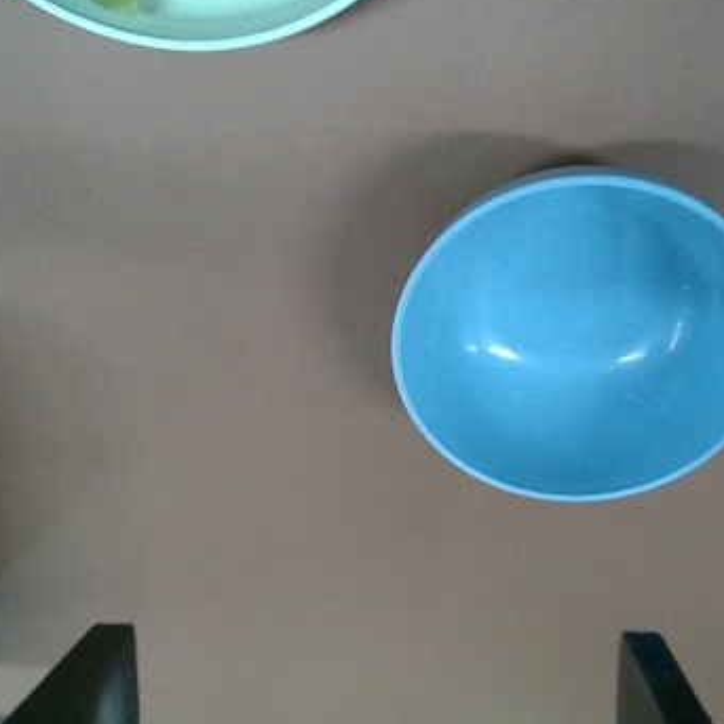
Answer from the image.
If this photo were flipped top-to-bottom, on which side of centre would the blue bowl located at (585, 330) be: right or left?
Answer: Right.
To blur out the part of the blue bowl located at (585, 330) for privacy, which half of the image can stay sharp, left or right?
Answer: Left.
